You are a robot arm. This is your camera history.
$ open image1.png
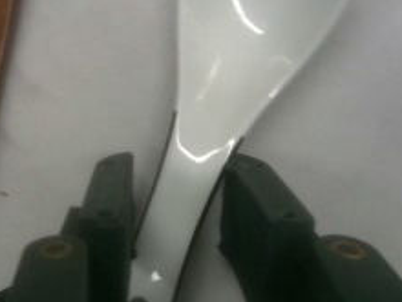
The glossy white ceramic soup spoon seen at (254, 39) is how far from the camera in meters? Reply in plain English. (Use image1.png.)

The glossy white ceramic soup spoon seen at (254, 39) has a depth from the camera of 0.095 m.

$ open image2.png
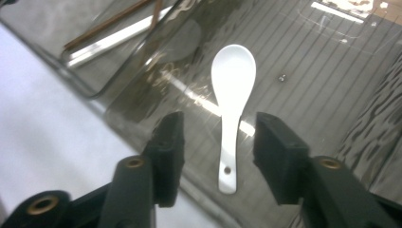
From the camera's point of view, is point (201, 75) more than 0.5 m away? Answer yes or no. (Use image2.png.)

no

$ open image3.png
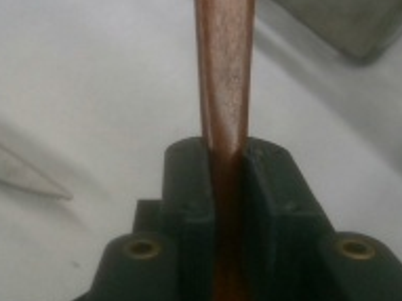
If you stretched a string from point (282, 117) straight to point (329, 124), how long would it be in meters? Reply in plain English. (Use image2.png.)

The distance separating point (282, 117) and point (329, 124) is roughly 0.041 m.

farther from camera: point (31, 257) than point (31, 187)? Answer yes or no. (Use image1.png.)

no

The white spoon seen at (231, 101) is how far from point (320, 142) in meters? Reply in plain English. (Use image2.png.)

Measured in 3D, the distance from point (320, 142) to the white spoon seen at (231, 101) is 0.088 m.

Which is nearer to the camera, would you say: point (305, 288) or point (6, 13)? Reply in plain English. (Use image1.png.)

In the comparison between point (305, 288) and point (6, 13), the closer to the camera is point (305, 288).

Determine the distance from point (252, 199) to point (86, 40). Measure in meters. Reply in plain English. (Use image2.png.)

As the crow flies, point (252, 199) to point (86, 40) is 0.263 m.

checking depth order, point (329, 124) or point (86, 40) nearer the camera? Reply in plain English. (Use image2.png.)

Between point (329, 124) and point (86, 40), the one more in the foreground is point (329, 124).

